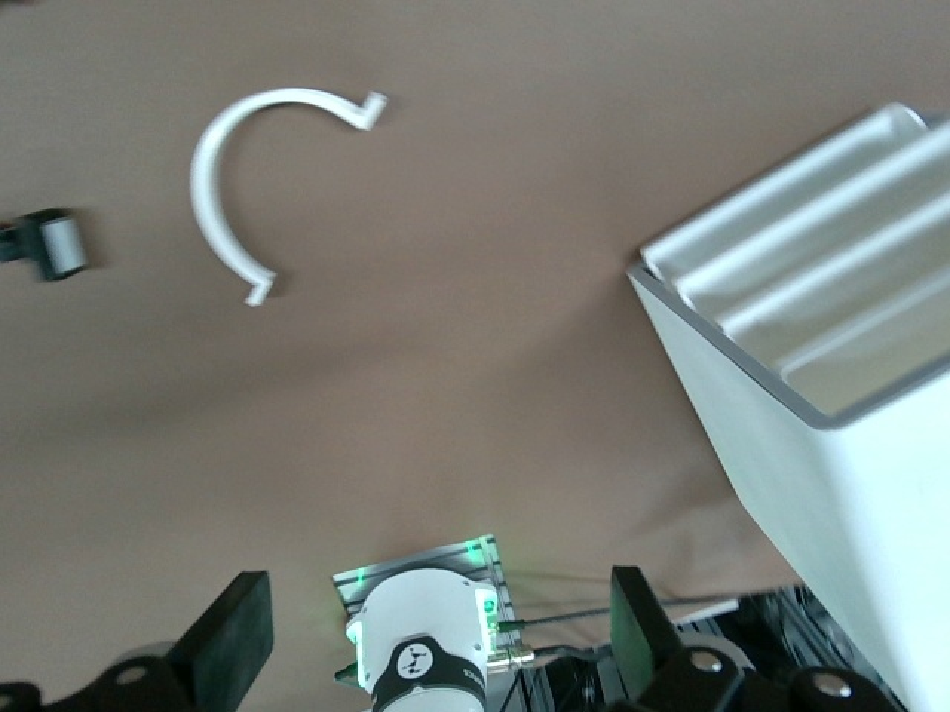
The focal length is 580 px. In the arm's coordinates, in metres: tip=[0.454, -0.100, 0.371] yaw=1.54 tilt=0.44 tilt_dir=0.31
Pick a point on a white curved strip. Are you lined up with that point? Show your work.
White curved strip: at (207, 171)
Going straight down, the gripper lands at: (396, 226)
Offset right in the image ≈ -0.140 m
Offset up in the image ≈ 0.055 m
Image right, in the arm's axes = (cos(yaw), sin(yaw)) = (cos(1.54), sin(1.54)) = (0.031, 1.000)
Image up, in the arm's axes = (-sin(yaw), cos(yaw)) = (-1.000, 0.031)
Move = offset right · image right + offset up · image up = -0.140 · (0.031, 1.000) + 0.055 · (-1.000, 0.031) = (-0.059, -0.138) m
Target = tip + move = (0.454, -0.100) + (-0.059, -0.138) = (0.395, -0.238) m
Length of the move = √((-0.059)² + (-0.138)²) = 0.150 m
Lined up (within 0.02 m)? 0.150 ≥ 0.02, so no
